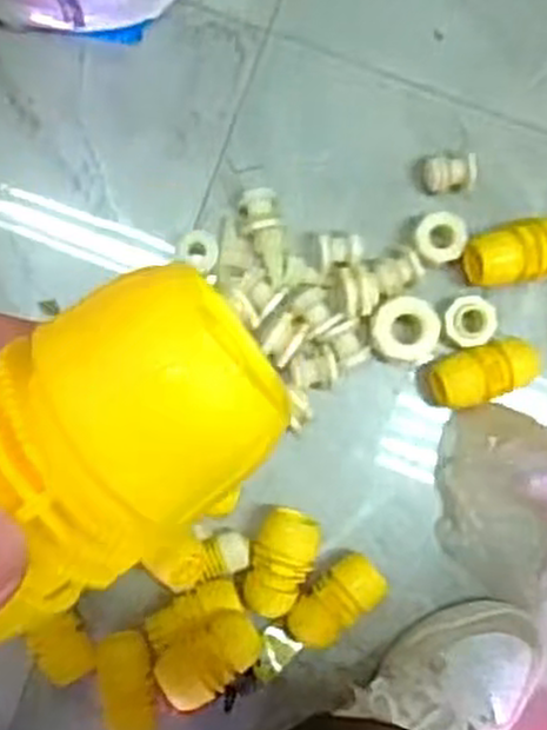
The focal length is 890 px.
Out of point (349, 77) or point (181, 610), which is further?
point (349, 77)

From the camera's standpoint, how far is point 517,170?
73.9 centimetres

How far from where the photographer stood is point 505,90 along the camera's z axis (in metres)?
0.738

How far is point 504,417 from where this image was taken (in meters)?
0.716

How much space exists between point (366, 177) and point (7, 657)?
49.1 centimetres

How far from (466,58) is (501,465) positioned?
0.328 metres

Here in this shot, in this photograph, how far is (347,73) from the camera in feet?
2.424

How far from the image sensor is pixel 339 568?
0.702 metres

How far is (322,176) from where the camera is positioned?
744 mm

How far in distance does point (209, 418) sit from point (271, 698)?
24.33 inches

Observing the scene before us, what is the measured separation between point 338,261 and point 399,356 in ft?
0.289

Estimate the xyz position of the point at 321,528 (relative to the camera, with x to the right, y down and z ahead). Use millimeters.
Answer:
(37, 131, 716)

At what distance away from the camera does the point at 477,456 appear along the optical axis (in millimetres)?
720

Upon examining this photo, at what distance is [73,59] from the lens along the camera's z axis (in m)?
0.709

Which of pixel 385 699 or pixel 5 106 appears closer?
pixel 385 699

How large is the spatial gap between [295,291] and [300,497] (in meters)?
0.165

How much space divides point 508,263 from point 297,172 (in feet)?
0.602

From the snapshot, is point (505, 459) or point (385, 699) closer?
point (385, 699)

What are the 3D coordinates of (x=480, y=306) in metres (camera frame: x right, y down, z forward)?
(0.161, -0.045, 0.719)

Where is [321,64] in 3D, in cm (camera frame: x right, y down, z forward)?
(3.8, -24.5, 73.6)

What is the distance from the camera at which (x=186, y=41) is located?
2.345 feet
